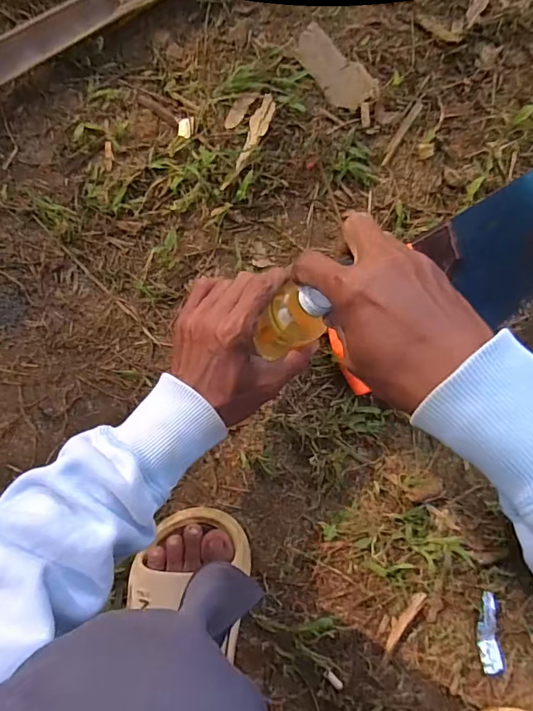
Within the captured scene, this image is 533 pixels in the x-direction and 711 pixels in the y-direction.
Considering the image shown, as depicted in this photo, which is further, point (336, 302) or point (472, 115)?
point (472, 115)

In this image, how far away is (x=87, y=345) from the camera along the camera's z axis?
482mm

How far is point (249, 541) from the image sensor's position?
494 mm

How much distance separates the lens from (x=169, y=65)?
49.0cm

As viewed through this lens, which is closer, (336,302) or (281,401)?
(336,302)

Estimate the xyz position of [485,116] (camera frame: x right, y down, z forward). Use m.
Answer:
(0.234, -0.255, 0.509)

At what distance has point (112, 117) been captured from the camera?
488 mm

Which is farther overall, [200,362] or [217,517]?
[217,517]

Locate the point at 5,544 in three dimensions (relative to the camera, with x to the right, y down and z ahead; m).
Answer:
(-0.151, 0.109, 0.275)

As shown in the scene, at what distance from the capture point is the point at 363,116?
497mm

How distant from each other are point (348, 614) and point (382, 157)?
1.567 feet

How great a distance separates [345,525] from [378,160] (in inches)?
15.11

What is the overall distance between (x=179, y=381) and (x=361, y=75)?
1.233 feet

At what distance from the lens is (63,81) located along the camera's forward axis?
1.586ft

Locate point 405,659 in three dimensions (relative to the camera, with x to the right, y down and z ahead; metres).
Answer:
(0.145, 0.316, 0.495)

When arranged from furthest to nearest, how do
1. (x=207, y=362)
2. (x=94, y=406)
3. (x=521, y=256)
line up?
1. (x=94, y=406)
2. (x=521, y=256)
3. (x=207, y=362)

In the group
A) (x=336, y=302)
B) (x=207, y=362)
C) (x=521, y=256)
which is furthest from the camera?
(x=521, y=256)

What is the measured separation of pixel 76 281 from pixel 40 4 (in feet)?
0.911

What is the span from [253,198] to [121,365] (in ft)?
0.724

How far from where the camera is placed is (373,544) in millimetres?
489

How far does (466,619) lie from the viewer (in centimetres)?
49.8

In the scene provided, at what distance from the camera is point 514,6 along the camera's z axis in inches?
19.99

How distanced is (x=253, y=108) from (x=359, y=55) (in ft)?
0.416
